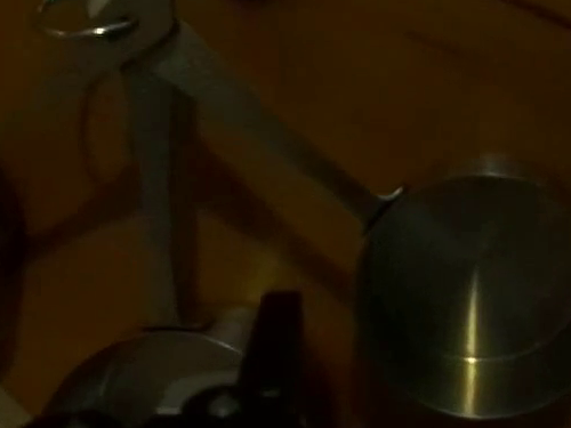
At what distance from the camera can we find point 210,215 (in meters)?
0.26

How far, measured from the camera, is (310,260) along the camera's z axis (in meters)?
0.26

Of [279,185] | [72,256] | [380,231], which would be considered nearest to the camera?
[380,231]

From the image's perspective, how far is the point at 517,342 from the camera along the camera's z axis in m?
0.23

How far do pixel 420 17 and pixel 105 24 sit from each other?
86 mm

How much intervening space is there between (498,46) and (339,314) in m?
0.10

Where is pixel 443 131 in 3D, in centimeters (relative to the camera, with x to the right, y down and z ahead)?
(4.6, -2.4, 24.2)

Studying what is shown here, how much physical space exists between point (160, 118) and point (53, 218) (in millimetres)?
66

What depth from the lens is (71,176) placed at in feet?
0.88

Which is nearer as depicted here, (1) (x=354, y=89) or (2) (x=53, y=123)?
(1) (x=354, y=89)

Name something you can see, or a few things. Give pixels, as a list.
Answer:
- ring [83,33]

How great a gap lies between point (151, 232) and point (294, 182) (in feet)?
0.15

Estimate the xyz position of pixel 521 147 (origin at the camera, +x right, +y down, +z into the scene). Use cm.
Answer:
(6.9, -1.9, 23.8)

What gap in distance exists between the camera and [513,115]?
23.6cm

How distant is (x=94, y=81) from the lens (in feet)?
0.83

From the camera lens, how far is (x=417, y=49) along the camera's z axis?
237mm

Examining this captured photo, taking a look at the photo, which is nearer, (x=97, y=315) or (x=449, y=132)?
(x=449, y=132)

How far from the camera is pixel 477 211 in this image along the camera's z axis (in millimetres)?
231
